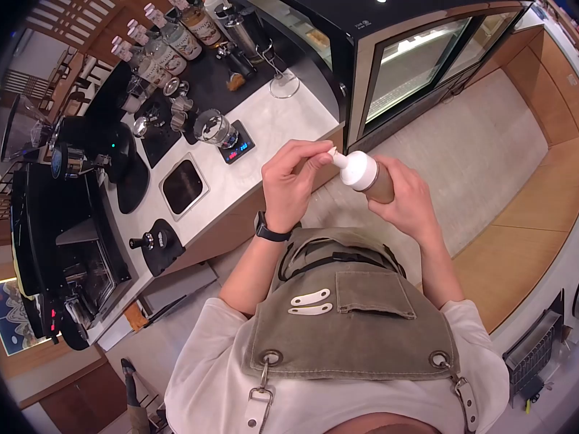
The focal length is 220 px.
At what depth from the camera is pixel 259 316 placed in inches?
10.98

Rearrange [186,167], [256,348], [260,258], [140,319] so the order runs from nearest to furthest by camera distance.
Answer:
[256,348] < [260,258] < [186,167] < [140,319]

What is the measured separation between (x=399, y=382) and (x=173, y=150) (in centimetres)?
80.4

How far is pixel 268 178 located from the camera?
28.5 cm

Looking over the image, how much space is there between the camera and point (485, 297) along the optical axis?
1.935 ft

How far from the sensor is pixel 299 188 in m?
0.29

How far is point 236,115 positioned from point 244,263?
0.45 m

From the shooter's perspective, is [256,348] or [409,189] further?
[409,189]

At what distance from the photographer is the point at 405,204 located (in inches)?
11.86

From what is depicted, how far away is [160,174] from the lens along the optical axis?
0.67 m

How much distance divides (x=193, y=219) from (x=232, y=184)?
0.551 ft

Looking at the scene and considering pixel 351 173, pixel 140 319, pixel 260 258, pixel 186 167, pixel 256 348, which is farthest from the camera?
pixel 140 319

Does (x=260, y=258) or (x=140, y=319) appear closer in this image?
(x=260, y=258)

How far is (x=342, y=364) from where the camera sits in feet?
0.57

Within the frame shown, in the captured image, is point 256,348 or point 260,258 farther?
point 260,258

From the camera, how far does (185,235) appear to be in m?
0.65

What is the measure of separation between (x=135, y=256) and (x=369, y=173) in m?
0.84

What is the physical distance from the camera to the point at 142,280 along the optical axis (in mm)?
707

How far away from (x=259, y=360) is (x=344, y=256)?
10.77 inches

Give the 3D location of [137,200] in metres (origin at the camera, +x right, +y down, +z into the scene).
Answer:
(-0.571, -0.062, 0.691)

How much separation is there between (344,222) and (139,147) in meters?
1.25

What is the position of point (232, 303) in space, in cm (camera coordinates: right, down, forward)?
(-10.4, 15.4, 37.0)

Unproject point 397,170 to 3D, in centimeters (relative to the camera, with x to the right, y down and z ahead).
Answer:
(16.1, -7.0, 30.0)
